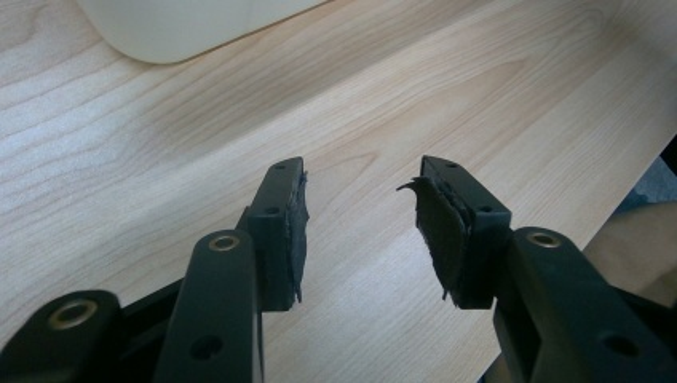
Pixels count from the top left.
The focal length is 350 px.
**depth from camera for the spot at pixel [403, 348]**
0.167 metres

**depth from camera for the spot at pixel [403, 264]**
0.177 metres

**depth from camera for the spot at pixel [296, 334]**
0.152 metres

